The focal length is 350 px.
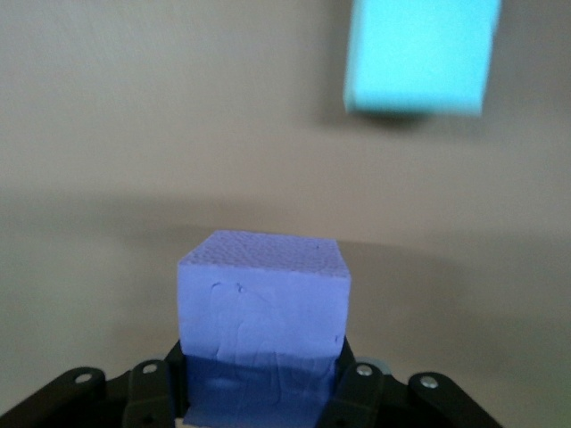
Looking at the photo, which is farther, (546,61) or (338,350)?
(546,61)

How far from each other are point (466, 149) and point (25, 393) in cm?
39.0

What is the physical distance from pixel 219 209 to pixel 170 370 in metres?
0.132

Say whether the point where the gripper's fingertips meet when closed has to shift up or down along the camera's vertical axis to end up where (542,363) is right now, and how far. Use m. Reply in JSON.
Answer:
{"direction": "down", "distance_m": 0.040}

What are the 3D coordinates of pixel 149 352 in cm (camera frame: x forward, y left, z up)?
(26.8, 10.8, -10.5)

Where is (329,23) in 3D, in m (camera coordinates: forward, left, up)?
(0.204, -0.025, 0.116)

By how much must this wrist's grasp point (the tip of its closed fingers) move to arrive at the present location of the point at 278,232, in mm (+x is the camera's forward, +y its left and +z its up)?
(71, -4, 52)

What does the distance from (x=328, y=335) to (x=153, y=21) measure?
0.212m

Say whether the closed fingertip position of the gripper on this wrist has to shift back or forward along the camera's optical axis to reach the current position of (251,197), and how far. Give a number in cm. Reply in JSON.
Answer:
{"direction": "forward", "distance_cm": 6.8}

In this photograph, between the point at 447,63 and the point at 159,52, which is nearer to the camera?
the point at 447,63

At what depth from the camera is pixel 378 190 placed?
22.2 centimetres

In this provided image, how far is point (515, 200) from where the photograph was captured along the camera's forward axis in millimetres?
219

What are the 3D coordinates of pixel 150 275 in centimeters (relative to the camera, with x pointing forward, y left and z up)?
(25.2, 10.1, -4.3)

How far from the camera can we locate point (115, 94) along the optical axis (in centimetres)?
22.4

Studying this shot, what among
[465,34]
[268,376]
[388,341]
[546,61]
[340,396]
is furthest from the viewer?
[388,341]

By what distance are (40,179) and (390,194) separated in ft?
0.796

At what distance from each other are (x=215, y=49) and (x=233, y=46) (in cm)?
1.1

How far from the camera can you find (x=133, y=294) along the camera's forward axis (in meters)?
0.257

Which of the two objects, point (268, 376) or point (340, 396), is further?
point (268, 376)

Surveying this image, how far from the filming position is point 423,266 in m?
0.231

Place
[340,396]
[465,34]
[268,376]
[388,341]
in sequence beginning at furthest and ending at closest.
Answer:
[388,341] → [465,34] → [268,376] → [340,396]

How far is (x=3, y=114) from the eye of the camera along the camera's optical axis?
0.767 ft

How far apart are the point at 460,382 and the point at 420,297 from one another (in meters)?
0.075

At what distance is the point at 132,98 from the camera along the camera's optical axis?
0.224 metres

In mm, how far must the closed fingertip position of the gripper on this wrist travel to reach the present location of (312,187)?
106

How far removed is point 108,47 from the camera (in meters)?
0.218

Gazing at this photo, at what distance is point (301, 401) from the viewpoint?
0.117 metres
